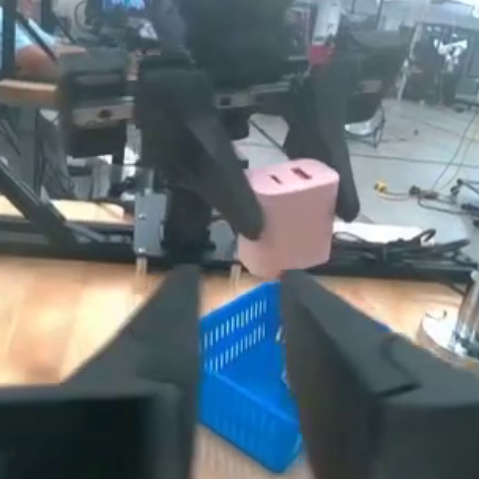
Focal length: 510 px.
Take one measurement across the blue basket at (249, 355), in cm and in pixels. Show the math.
Actual size ~ 12.6 cm
Edge pixels: (232, 299), (255, 460)
Apparent size = sqrt((255 - 232)**2 + (460 - 299)**2) = 163 px
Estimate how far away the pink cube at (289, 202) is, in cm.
23.5
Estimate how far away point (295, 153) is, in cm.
27.0
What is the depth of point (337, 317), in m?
0.081
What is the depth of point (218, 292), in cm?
55.1
